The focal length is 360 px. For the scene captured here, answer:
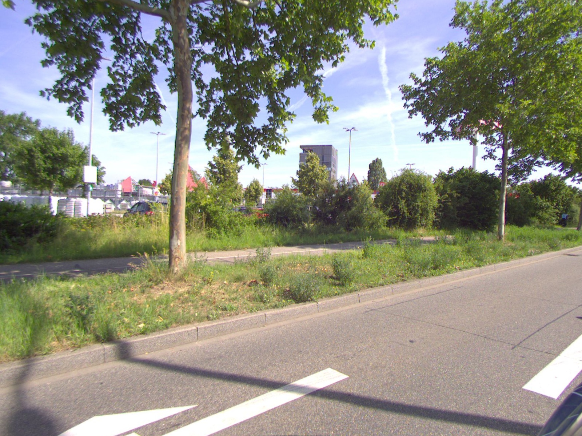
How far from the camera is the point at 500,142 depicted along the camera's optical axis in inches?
613

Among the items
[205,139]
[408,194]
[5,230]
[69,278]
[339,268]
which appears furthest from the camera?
[408,194]

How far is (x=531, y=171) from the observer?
27069 mm

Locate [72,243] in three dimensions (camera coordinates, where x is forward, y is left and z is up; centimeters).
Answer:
(1113, 670, -75)

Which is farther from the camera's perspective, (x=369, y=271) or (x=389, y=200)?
(x=389, y=200)

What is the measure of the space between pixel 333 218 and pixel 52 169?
77.7ft

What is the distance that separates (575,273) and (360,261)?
5.82 m

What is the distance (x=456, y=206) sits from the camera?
30.6 metres

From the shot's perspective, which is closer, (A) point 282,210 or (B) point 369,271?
(B) point 369,271

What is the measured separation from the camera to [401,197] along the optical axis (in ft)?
75.1

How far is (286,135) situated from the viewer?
7927 millimetres

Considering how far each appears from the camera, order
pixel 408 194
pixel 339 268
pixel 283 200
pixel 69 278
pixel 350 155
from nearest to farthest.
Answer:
pixel 339 268 < pixel 69 278 < pixel 283 200 < pixel 408 194 < pixel 350 155

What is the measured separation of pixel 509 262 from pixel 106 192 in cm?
6746

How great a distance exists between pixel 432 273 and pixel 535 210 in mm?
44610

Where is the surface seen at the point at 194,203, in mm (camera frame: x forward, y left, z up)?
(15666, 4178, 605)

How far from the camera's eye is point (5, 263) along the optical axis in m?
9.35

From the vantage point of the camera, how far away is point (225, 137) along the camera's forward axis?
30.7ft

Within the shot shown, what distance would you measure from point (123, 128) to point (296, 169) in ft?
68.4

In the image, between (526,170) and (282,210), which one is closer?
(282,210)

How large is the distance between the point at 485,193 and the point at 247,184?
32433 mm

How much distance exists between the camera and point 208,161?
80.4ft

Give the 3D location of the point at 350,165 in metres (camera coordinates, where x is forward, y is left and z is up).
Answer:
(49.07, -8.07, 6.89)

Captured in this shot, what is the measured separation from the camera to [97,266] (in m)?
9.39
